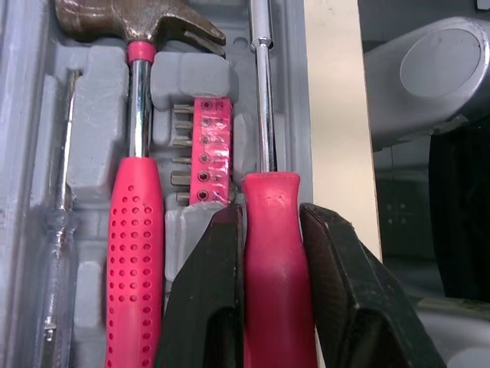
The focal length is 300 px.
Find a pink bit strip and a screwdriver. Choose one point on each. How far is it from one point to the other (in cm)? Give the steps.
Pink bit strip: pixel (205, 152), depth ≈ 12.4 cm
Screwdriver: pixel (270, 185), depth ≈ 9.0 cm
Gap across the image ≈ 2.8 cm
Depth gap = 12.4 − 9.0 = 3.4 cm
Straight-line distance = √(gap across the image² + depth gap²) = √(2.8² + 3.4²) = 4.4 cm
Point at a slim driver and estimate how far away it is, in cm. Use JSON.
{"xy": [57, 253], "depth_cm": 11.6}
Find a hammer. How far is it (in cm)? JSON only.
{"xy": [137, 231], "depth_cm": 11.5}
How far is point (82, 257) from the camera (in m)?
0.118
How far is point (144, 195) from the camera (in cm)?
11.7
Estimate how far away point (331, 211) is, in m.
0.086
